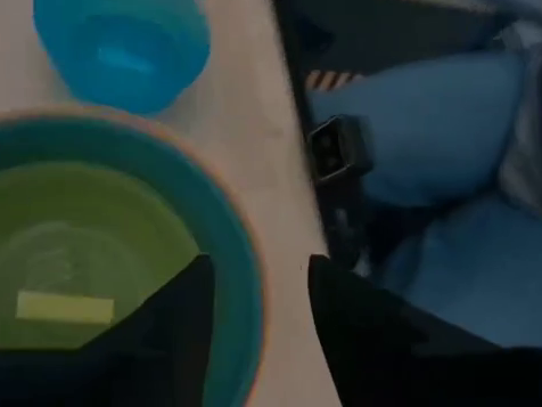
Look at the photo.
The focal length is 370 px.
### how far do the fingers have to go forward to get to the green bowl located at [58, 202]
About 7.3 centimeters

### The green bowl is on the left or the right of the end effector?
Left

